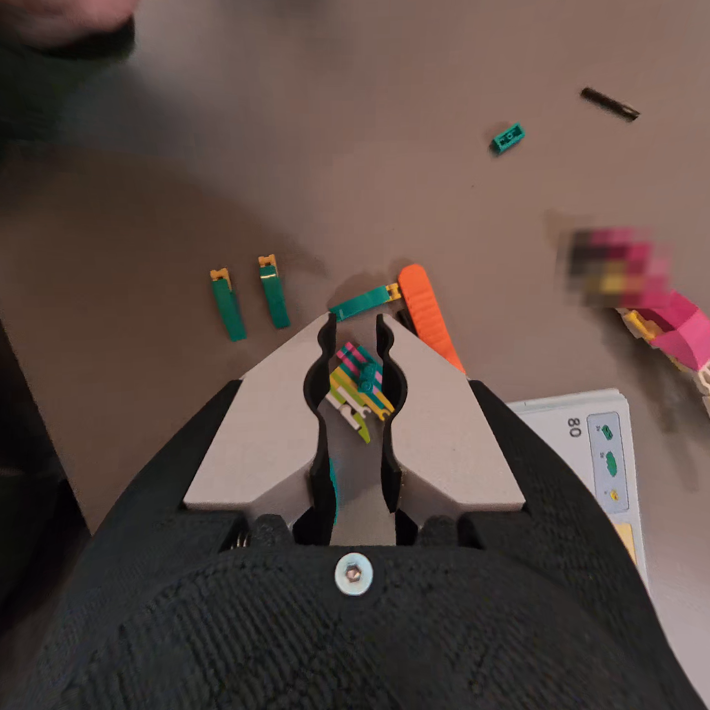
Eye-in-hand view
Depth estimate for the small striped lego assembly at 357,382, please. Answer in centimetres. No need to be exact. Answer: Close to 17 centimetres.
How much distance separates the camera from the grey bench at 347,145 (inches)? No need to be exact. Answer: About 7 inches.
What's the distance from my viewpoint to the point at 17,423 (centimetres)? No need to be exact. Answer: It's about 27 centimetres away.
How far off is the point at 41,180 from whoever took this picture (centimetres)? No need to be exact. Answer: The depth is 18 centimetres.
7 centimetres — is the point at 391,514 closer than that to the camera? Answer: Nope
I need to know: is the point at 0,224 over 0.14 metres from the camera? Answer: Yep
